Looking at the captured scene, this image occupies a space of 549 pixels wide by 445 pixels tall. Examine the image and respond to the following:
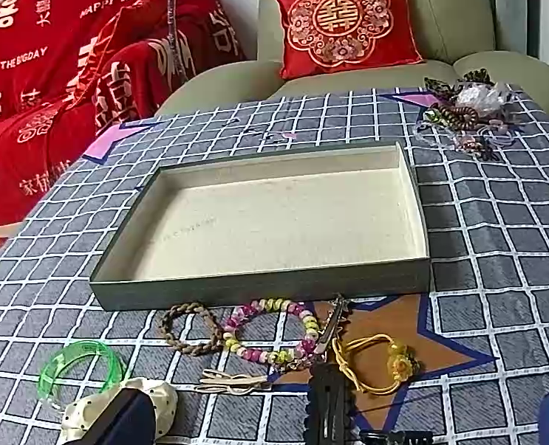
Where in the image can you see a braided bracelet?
(191, 329)

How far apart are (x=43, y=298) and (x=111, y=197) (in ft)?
0.627

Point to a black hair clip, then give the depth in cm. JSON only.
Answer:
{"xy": [328, 421], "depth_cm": 26.0}

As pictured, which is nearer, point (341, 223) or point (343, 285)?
point (343, 285)

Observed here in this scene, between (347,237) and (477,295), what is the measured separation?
13.3 cm

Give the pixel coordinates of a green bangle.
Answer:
[80, 366]

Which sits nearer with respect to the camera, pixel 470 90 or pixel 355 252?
pixel 355 252

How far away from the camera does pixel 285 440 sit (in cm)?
25.8

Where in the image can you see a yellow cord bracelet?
[380,362]

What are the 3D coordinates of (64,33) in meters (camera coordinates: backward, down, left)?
(-1.677, -0.810, 0.915)

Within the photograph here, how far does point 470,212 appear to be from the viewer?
16.09 inches

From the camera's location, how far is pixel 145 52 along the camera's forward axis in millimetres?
1163

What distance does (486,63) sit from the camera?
1.035m

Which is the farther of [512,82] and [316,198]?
[512,82]

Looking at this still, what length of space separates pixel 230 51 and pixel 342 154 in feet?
4.797

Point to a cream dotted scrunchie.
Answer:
(158, 406)

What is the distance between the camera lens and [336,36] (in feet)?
3.959

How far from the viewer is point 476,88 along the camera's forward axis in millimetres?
561

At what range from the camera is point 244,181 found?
1.741 feet

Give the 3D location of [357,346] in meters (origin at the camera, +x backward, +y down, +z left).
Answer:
(-0.305, 0.087, -0.057)

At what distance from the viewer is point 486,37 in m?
1.251

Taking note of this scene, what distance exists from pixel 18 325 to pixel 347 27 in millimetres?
1125

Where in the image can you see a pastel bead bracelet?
(273, 329)
